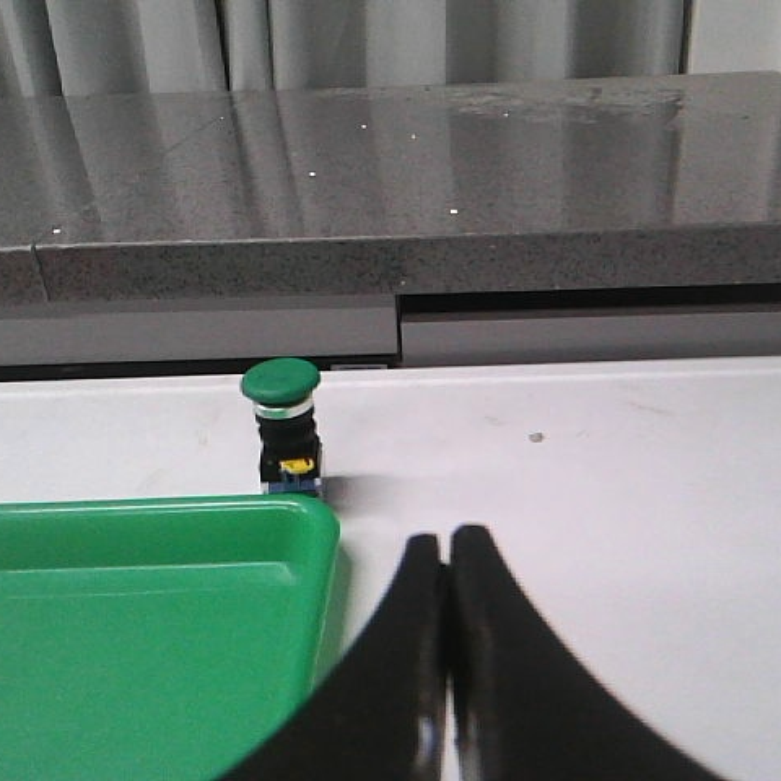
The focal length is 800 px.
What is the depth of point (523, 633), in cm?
8.4
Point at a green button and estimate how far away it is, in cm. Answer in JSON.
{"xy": [280, 381], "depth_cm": 38.7}
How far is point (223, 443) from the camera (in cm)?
48.7
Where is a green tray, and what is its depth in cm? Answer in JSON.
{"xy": [111, 638], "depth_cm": 34.9}
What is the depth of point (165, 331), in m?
0.56
